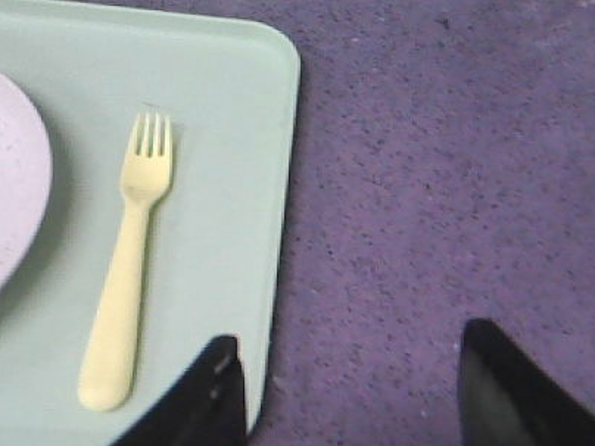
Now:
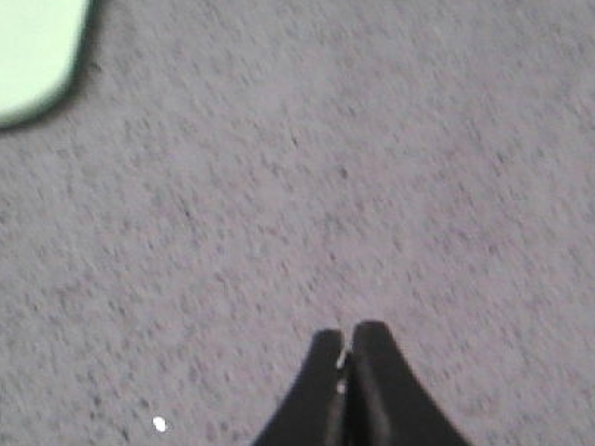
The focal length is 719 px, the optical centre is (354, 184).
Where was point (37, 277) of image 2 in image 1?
out of view
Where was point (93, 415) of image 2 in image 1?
out of view
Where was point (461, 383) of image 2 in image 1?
out of view
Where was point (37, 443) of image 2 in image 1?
out of view
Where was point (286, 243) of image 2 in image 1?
out of view
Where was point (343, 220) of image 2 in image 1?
out of view
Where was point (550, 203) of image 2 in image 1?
out of view
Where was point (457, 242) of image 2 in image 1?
out of view
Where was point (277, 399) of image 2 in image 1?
out of view
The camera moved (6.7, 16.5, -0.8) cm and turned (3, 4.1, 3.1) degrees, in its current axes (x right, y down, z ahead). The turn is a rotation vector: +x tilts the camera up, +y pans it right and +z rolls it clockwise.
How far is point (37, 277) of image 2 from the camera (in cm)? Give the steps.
In image 1: out of view, so can't triangulate
Estimated depth: about 26.3 cm
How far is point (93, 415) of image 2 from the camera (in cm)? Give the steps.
In image 1: out of view, so can't triangulate
Estimated depth: about 23.5 cm
